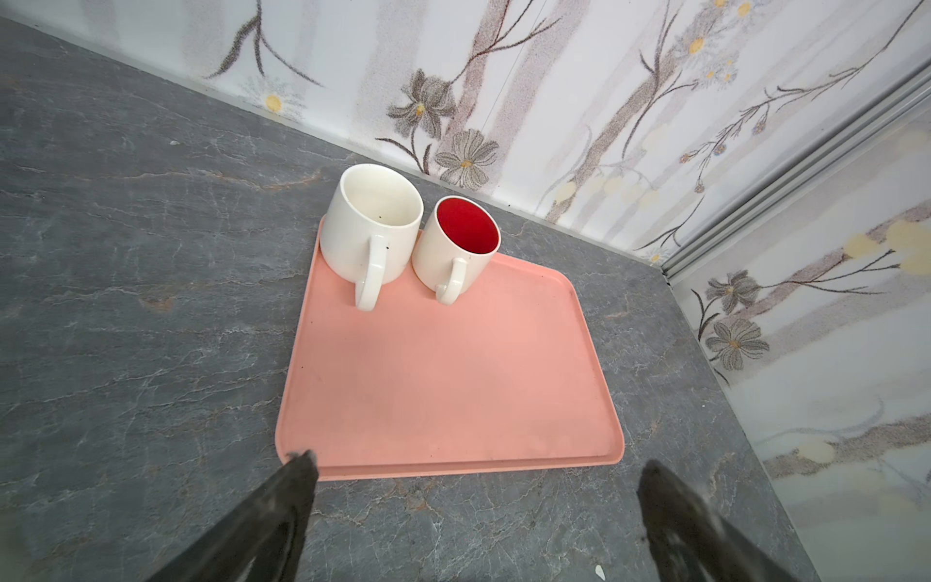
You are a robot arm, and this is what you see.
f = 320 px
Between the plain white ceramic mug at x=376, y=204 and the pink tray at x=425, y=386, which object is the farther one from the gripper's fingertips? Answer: The plain white ceramic mug
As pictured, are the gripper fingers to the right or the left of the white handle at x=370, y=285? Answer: Right
